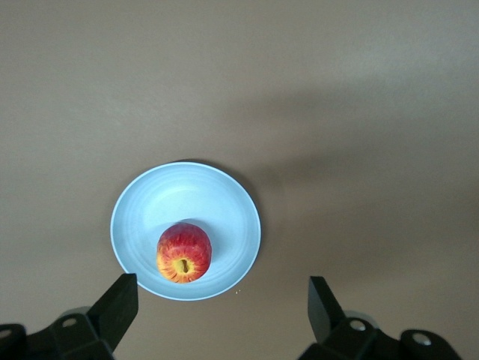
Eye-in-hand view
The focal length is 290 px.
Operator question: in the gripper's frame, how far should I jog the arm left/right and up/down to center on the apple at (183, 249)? left 6.0 centimeters, down 3.3 centimeters
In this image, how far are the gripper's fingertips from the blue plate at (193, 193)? 23.9 centimeters
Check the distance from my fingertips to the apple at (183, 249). 19.5 centimeters
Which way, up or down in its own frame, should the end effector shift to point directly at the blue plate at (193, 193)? up
